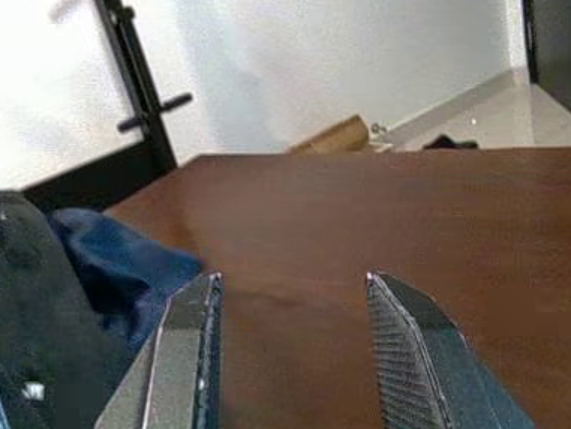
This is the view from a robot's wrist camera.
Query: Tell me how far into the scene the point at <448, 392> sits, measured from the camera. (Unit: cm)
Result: Depth: 7.8 cm.
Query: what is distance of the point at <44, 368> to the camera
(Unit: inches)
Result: 9.1 in, roughly.
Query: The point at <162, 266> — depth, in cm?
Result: The depth is 30.8 cm.
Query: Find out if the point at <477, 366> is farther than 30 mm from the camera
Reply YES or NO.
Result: YES
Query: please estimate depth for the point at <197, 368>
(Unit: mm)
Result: Approximately 80 mm.
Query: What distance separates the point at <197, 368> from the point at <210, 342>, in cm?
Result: My estimate is 0.6 cm.
